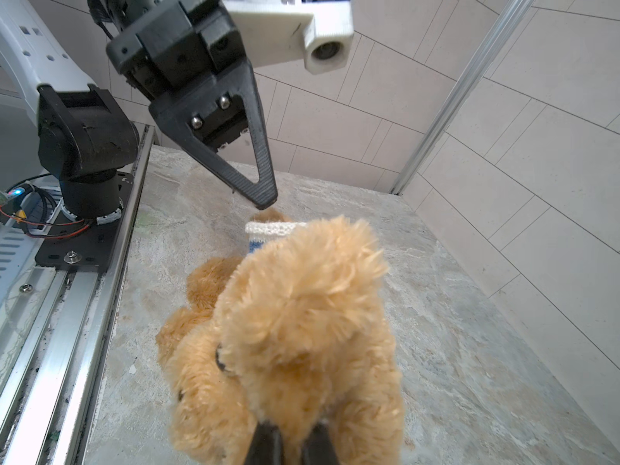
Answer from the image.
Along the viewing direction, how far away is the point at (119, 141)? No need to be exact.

0.28 m

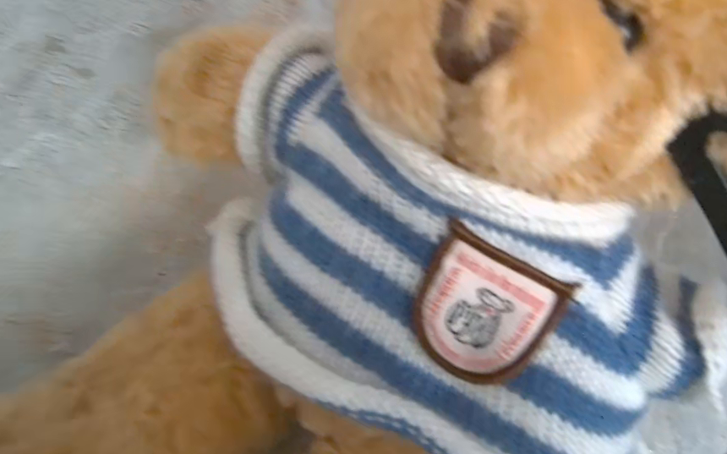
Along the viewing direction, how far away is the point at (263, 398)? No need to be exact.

0.18 m

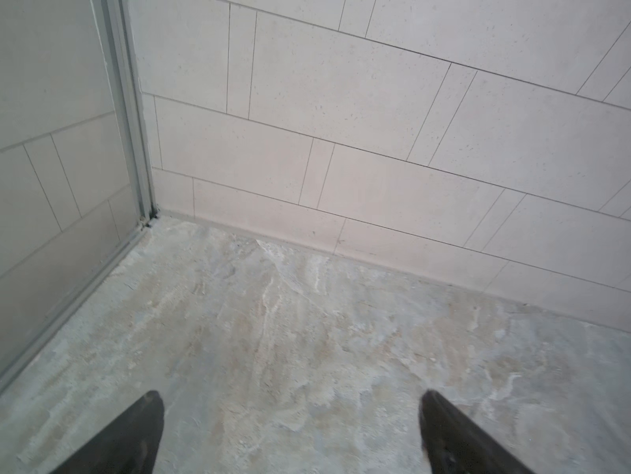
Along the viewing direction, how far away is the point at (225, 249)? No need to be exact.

0.47 m

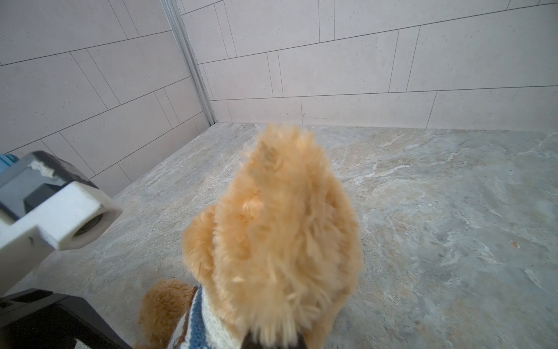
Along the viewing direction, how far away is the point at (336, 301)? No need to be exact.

0.08 m

